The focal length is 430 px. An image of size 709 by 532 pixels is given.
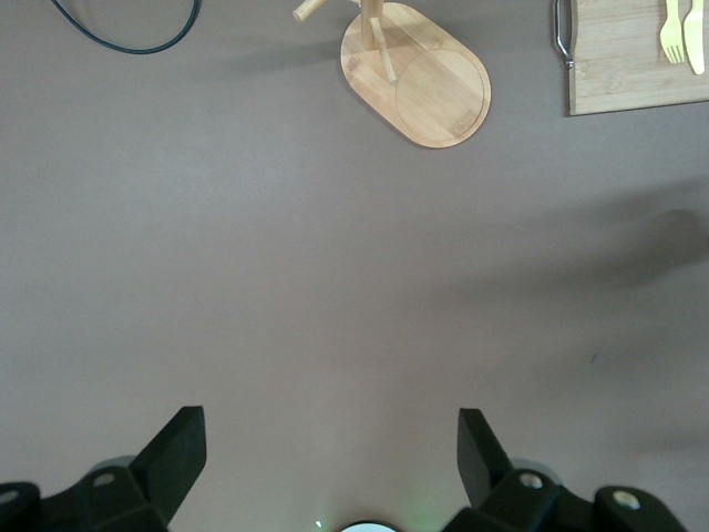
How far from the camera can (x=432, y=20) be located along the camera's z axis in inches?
22.45

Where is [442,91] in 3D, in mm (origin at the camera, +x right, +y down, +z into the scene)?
(114, -242, 578)

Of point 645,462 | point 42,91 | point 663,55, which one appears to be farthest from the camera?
point 645,462

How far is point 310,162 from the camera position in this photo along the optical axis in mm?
607

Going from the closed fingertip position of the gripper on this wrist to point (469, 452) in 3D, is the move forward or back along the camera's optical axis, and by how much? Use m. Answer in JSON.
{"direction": "back", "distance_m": 0.030}

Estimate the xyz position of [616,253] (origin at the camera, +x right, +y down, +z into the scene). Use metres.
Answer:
(0.377, -0.026, 0.623)

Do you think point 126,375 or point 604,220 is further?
point 126,375

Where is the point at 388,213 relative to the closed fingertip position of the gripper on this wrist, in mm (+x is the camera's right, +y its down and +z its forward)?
(54, -145, 454)

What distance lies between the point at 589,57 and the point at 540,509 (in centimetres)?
63.1

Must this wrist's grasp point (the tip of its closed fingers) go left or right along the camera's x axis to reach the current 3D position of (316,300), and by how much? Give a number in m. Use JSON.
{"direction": "left", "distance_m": 0.052}

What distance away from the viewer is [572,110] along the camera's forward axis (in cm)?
57.8

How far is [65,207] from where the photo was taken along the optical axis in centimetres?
62.5

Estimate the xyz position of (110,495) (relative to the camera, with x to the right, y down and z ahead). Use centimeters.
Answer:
(-5.7, 5.2, 9.8)

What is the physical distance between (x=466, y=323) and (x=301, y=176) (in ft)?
1.07

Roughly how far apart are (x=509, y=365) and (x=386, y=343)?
192 millimetres

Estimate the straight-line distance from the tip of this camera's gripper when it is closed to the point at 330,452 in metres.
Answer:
0.58

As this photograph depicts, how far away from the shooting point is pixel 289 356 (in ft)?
2.17

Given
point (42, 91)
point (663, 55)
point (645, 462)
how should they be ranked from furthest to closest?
1. point (645, 462)
2. point (42, 91)
3. point (663, 55)

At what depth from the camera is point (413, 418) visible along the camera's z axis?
67.6 centimetres

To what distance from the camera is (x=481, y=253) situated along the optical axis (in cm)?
62.6

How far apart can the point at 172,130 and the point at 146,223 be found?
13.9 centimetres

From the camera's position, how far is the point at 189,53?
1.916 feet

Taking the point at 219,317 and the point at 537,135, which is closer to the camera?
the point at 537,135

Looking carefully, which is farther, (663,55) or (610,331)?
(610,331)

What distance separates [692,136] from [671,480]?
53.5cm

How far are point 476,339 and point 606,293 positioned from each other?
20.3 centimetres

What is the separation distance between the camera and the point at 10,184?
62.0 cm
